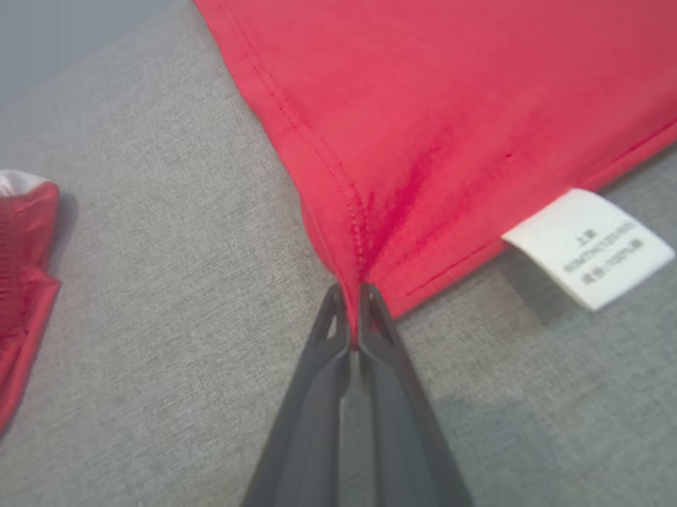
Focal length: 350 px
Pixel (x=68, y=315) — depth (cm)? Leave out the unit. 14.4
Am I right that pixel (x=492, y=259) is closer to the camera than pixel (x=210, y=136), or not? Yes
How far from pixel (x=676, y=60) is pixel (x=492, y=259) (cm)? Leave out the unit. 10.7
